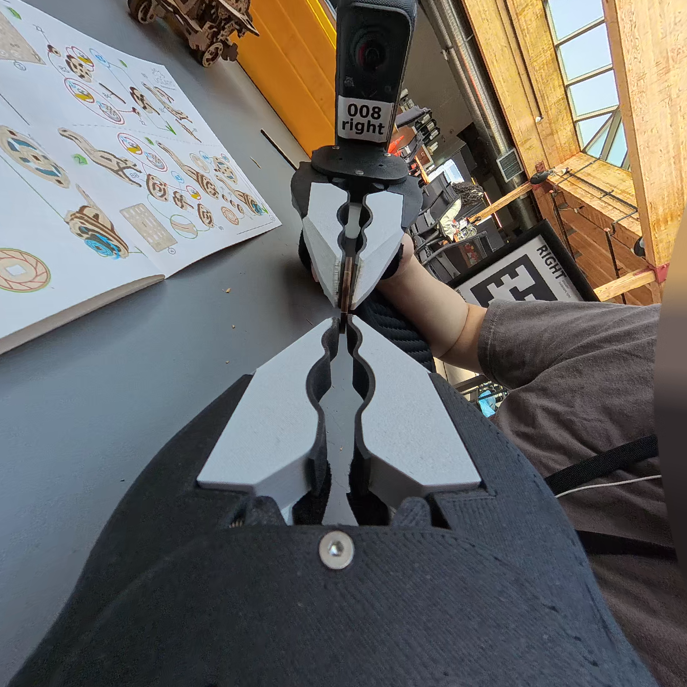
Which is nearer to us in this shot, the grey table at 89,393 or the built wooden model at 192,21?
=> grey table
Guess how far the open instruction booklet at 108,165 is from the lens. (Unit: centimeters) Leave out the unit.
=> 14.7
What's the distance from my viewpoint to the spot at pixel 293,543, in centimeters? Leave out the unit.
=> 5.1
